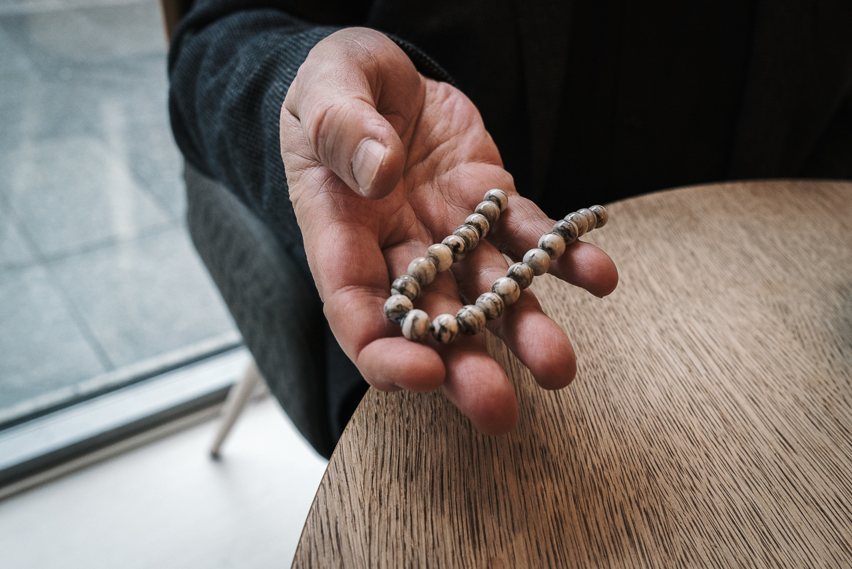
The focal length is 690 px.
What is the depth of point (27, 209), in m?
0.694
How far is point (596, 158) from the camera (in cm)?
58.5
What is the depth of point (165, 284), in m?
0.801
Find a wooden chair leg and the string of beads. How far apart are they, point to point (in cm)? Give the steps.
Wooden chair leg: pixel (235, 404), depth ≈ 67.3 cm
String of beads: pixel (500, 286), depth ≈ 29.3 cm
Offset in the image plane ≈ 24.5 cm
Depth offset = 67.3 − 29.3 = 38.0 cm
Total distance = √(offset in the image plane² + depth offset²) = √(24.5² + 38.0²) = 45.2 cm
